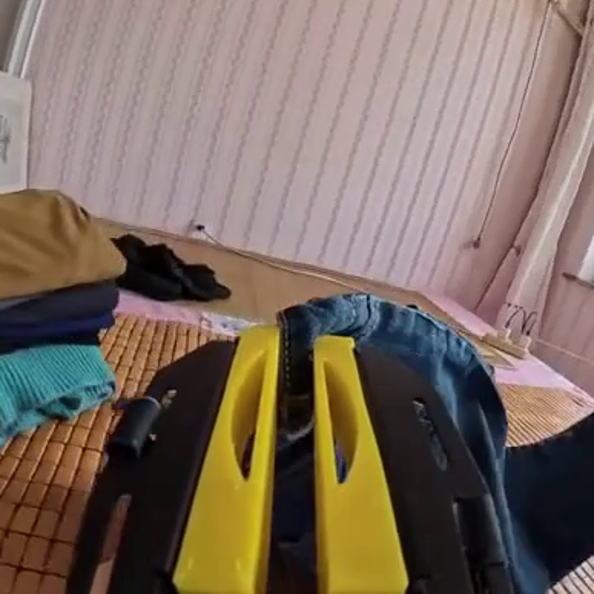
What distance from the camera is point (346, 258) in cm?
216.2

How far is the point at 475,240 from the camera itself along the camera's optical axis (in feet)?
7.449

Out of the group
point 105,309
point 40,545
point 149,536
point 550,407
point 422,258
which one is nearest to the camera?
point 149,536

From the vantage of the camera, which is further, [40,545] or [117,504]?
[40,545]

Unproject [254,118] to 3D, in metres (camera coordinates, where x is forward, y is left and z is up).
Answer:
(1.835, 0.191, 0.793)

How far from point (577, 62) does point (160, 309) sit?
2.585 metres

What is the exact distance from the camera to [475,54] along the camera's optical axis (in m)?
1.912

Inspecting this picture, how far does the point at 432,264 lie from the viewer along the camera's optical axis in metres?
2.270

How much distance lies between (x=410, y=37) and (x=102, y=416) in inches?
81.37

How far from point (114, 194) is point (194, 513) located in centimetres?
198.6

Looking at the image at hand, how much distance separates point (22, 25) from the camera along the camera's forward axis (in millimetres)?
1416

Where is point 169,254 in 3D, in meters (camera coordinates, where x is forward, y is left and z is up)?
(1.145, 0.346, 0.119)

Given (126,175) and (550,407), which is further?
(126,175)

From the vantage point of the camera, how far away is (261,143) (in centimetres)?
188.2

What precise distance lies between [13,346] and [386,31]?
79.42 inches

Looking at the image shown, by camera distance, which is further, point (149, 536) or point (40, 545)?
point (40, 545)

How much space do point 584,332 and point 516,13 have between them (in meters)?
1.727

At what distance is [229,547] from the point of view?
0.207 ft

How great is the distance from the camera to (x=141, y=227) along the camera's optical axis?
1.863m

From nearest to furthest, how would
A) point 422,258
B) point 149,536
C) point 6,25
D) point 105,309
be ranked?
point 149,536 → point 105,309 → point 6,25 → point 422,258

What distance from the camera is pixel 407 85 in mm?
1906

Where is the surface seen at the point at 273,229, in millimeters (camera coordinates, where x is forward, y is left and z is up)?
(2033, 108, 320)

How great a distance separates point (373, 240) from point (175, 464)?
2.143m
